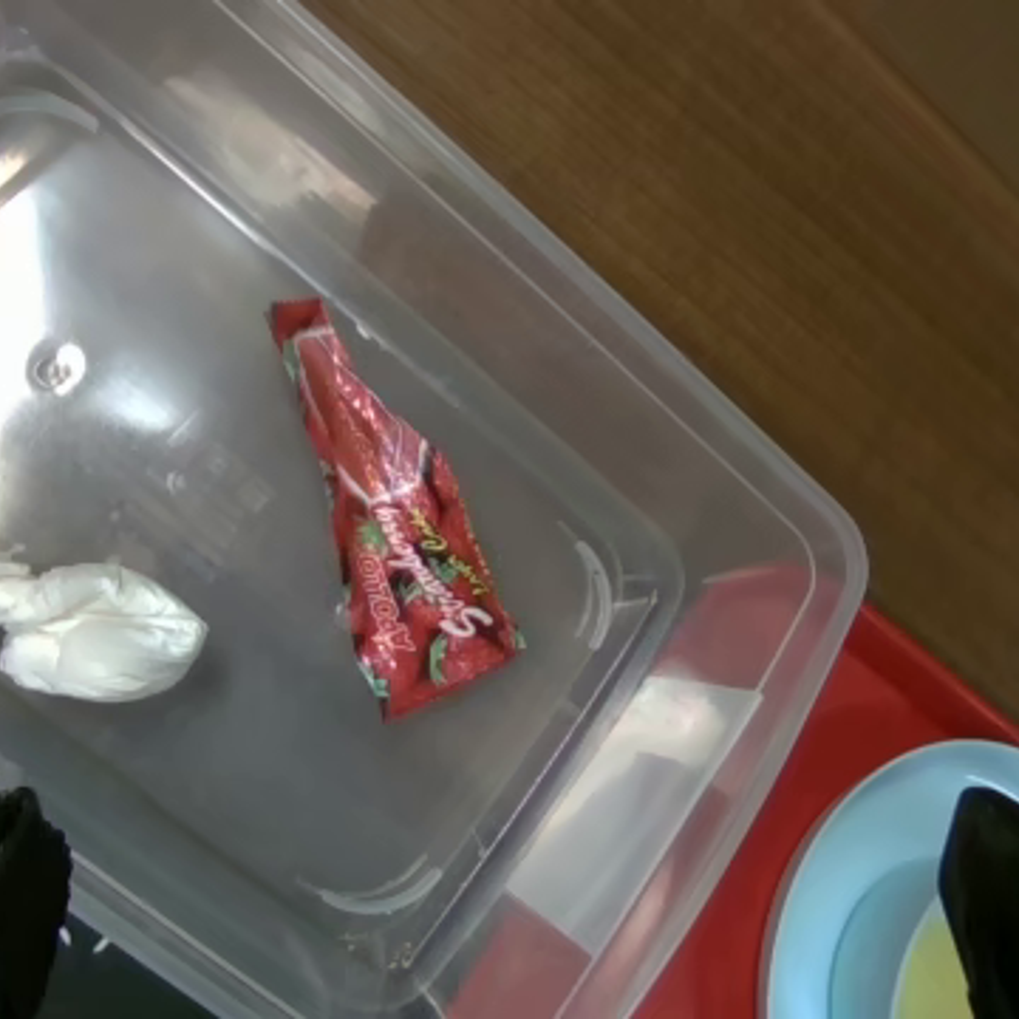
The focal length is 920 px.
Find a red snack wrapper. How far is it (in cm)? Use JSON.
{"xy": [437, 635], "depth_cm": 29.7}
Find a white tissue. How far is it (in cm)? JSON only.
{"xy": [103, 635], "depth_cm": 24.7}
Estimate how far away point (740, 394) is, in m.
0.37
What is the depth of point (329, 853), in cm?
28.7
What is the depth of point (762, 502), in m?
0.26
